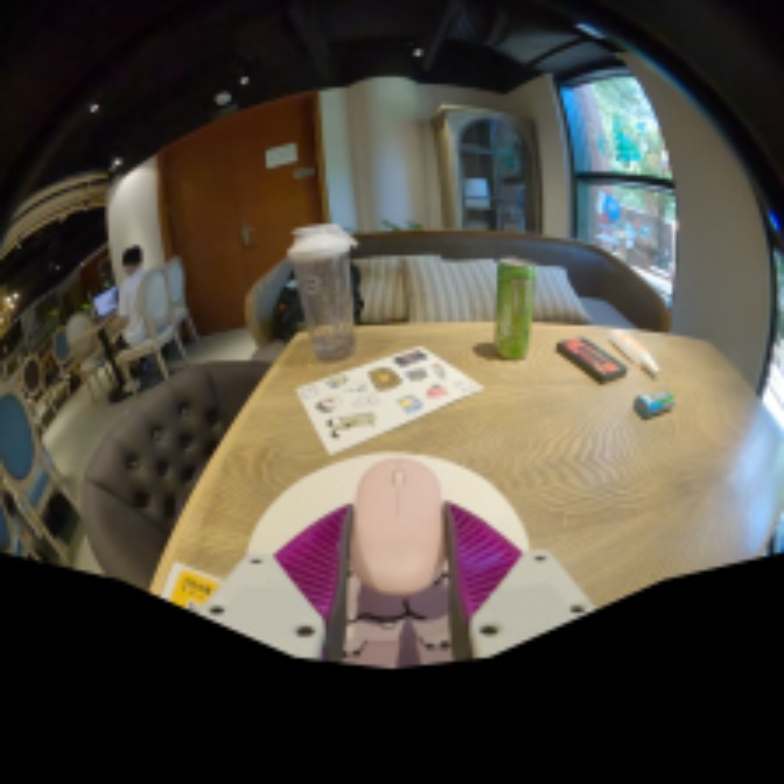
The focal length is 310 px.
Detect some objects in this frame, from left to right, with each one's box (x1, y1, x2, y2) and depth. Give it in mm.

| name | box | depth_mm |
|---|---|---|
| yellow and white card | [164, 564, 220, 609] | 180 |
| white round mat | [248, 452, 528, 553] | 278 |
| clear plastic shaker bottle | [287, 224, 357, 360] | 397 |
| white sticker sheet | [298, 346, 483, 455] | 392 |
| striped cushion | [354, 256, 441, 326] | 1296 |
| striped cushion | [406, 259, 592, 322] | 1141 |
| wooden cabinet | [434, 105, 542, 231] | 1887 |
| green drink can | [494, 259, 536, 360] | 385 |
| black and red box | [556, 340, 626, 382] | 424 |
| white pen | [609, 329, 658, 378] | 451 |

